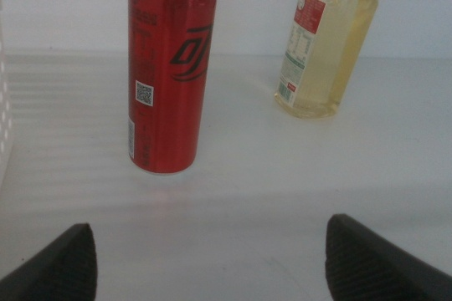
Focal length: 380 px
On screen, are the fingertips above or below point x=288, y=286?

above

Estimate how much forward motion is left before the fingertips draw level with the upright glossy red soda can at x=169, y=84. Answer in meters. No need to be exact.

0.15

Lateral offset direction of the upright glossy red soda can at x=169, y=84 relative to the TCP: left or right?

left

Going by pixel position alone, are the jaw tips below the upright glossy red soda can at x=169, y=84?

yes

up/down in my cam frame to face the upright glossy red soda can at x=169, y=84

up

